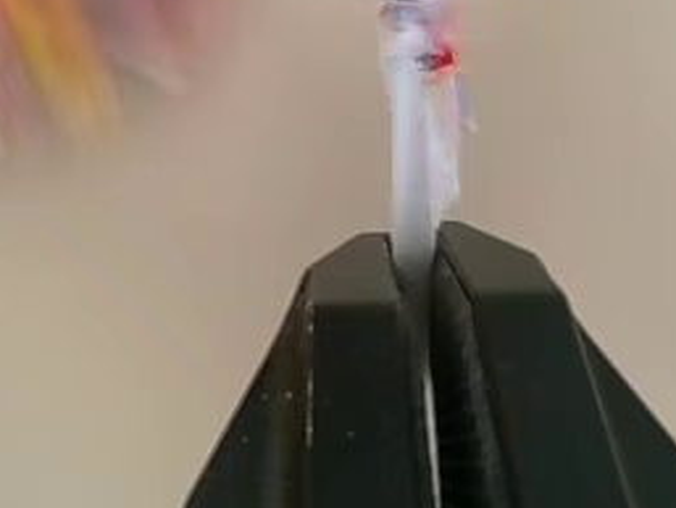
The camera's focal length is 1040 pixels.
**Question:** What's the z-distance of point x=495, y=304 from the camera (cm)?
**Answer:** Roughly 7.6 cm.

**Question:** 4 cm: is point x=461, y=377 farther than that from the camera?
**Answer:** Yes.

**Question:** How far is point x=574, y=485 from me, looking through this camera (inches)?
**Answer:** That's 2.5 in.

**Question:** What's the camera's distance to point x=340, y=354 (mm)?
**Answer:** Point x=340, y=354 sits about 72 mm away.

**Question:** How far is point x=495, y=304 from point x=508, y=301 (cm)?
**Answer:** It's about 0.1 cm.

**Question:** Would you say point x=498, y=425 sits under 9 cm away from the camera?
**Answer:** Yes.

